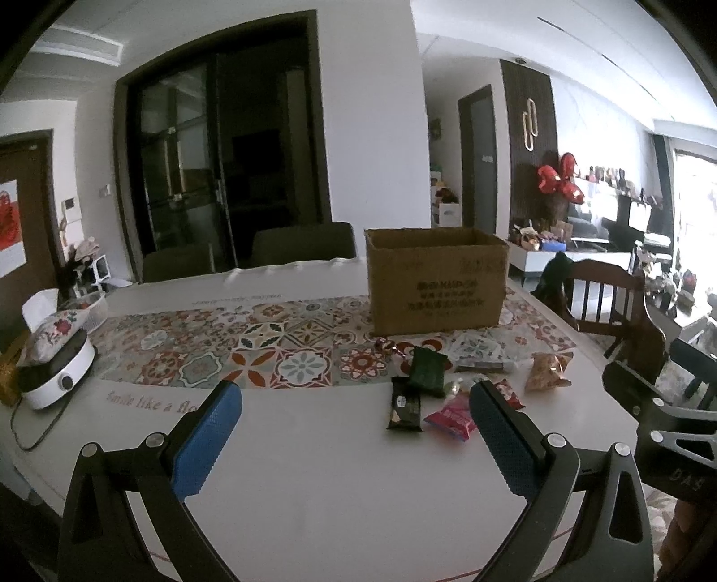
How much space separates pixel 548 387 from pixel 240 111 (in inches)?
77.82

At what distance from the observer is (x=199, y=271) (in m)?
0.890

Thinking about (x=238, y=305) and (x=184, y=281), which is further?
(x=184, y=281)

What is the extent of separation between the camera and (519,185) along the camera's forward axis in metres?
2.165

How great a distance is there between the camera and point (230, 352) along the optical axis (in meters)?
0.443

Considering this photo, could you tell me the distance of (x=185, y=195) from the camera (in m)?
1.513

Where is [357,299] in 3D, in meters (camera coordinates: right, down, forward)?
(0.006, -0.011, 0.601)

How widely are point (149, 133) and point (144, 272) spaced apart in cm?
129.0

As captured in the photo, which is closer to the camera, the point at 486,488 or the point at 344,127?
the point at 486,488

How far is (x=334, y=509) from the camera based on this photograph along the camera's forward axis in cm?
20.1

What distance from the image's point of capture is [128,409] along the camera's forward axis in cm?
29.9

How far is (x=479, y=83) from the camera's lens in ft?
6.952

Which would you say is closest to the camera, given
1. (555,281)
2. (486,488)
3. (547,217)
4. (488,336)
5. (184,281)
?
(486,488)

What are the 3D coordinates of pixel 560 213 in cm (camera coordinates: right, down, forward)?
(208.1, -92.6, 211.3)

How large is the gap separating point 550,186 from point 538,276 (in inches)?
36.76

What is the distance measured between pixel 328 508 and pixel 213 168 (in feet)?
6.105

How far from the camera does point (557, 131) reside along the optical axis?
6.104 feet

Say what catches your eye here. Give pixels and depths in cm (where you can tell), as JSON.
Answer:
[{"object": "dark green pack", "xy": [427, 369], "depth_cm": 35.1}, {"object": "pink pack", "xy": [451, 418], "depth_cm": 27.0}, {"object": "open cardboard box", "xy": [437, 280], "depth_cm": 41.0}, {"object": "black pack", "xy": [404, 404], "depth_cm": 30.7}, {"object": "white cooker", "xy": [53, 371]}, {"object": "gold bag", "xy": [549, 369], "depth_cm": 29.1}]
